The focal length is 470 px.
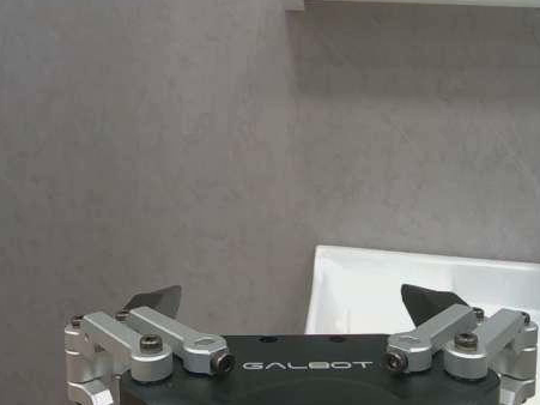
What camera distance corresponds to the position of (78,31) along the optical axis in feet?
2.423

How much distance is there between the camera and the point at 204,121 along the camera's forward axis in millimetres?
749

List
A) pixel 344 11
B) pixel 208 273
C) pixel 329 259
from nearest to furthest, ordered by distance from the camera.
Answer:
pixel 344 11 < pixel 329 259 < pixel 208 273

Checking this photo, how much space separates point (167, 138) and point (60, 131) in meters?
0.185

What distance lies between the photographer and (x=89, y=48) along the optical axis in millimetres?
743

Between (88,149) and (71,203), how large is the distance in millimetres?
102

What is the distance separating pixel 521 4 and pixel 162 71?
1.665 feet

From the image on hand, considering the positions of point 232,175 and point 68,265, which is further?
point 68,265

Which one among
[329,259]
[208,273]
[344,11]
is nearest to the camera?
[344,11]

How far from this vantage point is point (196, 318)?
83.8cm

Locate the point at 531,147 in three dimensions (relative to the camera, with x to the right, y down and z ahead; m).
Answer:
(0.388, -0.081, 0.697)

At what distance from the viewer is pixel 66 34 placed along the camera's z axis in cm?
74.1

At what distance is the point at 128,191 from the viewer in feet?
2.606

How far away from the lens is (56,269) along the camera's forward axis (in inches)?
33.40

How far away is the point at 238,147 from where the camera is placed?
75.3 cm

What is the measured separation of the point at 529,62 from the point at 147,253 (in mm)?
668

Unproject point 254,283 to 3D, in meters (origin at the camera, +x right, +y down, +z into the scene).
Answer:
(-0.026, 0.137, 0.807)

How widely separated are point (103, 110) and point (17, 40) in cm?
18.0

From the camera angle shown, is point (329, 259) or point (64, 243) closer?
point (329, 259)

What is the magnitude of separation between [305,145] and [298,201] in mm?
92

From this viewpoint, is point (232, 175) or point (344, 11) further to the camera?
point (232, 175)

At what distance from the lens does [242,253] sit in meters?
0.796

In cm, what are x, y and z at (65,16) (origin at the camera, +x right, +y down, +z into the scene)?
(-32.5, -29.5, 73.4)
